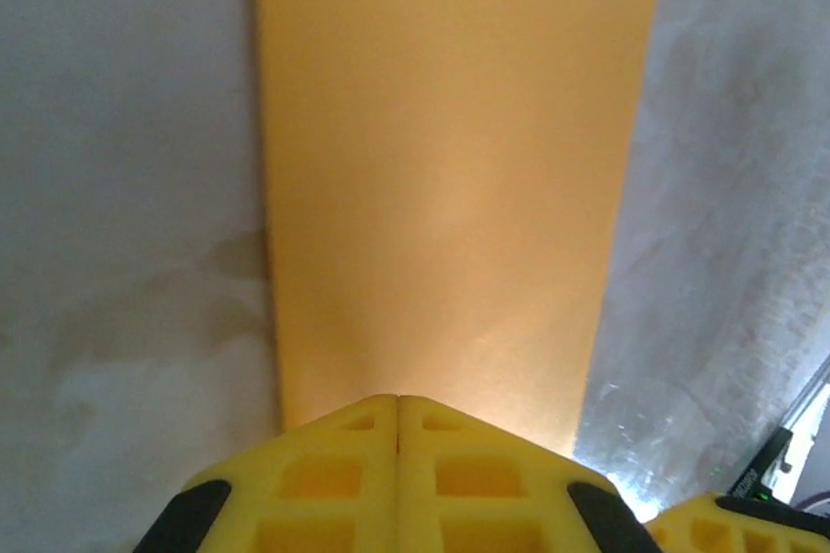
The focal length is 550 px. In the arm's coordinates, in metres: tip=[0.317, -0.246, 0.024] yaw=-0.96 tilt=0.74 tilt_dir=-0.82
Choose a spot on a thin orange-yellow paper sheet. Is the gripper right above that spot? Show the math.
Thin orange-yellow paper sheet: pixel (453, 35)
Where the gripper would land: (365, 399)
Error right in the image ≈ 0.017 m
Error up in the image ≈ 0.063 m
Image right, in the arm's axes = (cos(yaw), sin(yaw)) = (cos(-0.96), sin(-0.96)) = (0.574, -0.819)
Image up, in the arm's axes = (-sin(yaw), cos(yaw)) = (0.819, 0.574)
Move = error right × image right + error up × image up = 0.017 × (0.574, -0.819) + 0.063 × (0.819, 0.574) = (0.061, 0.022) m
New position = tip + move = (0.317, -0.246) + (0.061, 0.022) = (0.378, -0.224) m
Length of the move = √(0.061² + 0.022²) = 0.065 m
Lined up (within 0.02 m)? 0.065 ≥ 0.02, so no
